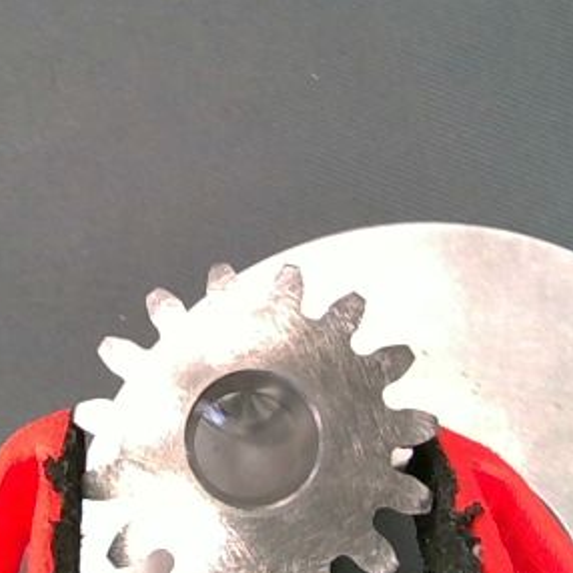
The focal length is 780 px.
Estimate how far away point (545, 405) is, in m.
0.141
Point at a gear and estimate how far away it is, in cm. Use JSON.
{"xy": [283, 411], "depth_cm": 8.7}
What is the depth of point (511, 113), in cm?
15.7
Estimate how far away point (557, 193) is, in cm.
15.4
